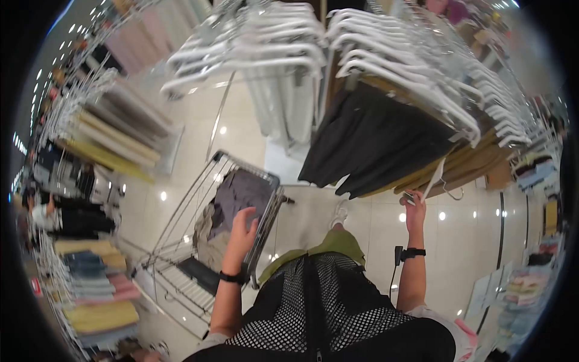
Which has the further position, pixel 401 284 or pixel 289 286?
pixel 401 284

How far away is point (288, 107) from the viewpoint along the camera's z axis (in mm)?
1057

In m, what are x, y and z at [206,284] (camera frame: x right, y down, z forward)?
(-0.434, 0.536, 0.748)

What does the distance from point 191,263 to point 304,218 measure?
941mm

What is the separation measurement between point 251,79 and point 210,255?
0.941m

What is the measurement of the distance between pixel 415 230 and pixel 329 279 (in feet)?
1.245

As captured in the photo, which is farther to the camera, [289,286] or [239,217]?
[239,217]

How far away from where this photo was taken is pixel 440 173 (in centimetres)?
42.0

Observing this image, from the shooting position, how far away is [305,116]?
1.126 metres

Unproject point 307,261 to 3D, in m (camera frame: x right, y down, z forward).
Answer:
(0.038, 0.213, 0.440)

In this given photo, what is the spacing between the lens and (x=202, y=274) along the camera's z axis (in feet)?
2.610

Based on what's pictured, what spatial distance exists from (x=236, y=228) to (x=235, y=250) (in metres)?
0.064

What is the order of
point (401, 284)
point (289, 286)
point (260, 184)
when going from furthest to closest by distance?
1. point (260, 184)
2. point (401, 284)
3. point (289, 286)

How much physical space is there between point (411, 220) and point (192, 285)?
3.241 ft

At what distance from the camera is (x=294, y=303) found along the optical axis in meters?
0.289

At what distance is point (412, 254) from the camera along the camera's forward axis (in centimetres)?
48.3

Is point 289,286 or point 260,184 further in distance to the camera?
point 260,184

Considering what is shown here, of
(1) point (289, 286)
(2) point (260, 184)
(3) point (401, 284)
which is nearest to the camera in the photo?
(1) point (289, 286)

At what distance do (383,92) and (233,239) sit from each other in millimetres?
519

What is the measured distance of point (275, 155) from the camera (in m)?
1.568

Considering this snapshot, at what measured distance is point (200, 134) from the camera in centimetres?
173.8

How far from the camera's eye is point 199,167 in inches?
65.86

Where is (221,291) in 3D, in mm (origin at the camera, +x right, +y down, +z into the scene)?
(-187, 300, 397)
